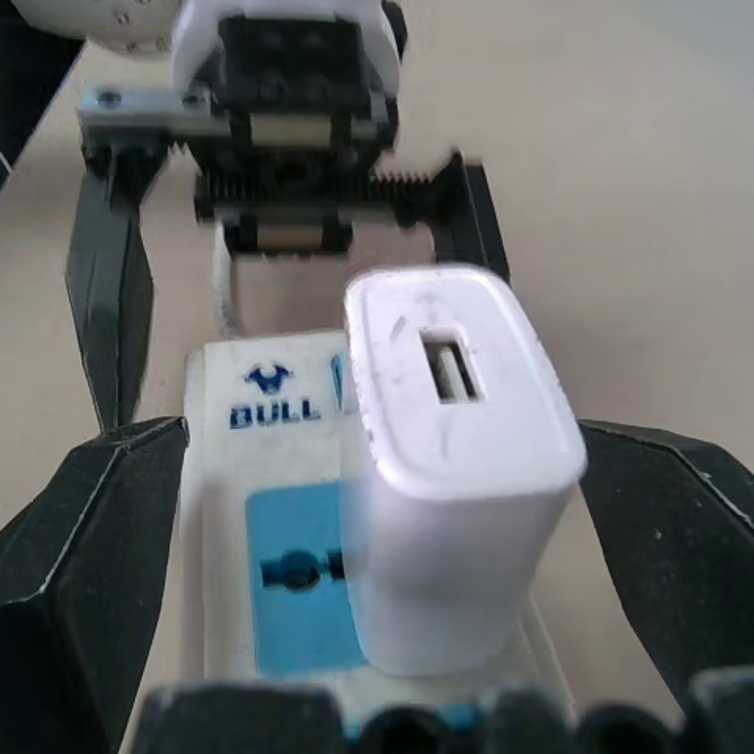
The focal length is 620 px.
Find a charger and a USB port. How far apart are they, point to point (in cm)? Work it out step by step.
Charger: pixel (465, 451), depth ≈ 7.0 cm
USB port: pixel (448, 360), depth ≈ 8.5 cm
Gap across the image ≈ 1.1 cm
Depth gap = 8.5 - 7.0 = 1.5 cm
Total distance = √(gap across the image² + depth gap²) = √(1.1² + 1.5²) = 1.9 cm
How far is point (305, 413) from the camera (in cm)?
12.9
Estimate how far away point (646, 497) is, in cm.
8.1
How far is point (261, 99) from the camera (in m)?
0.138
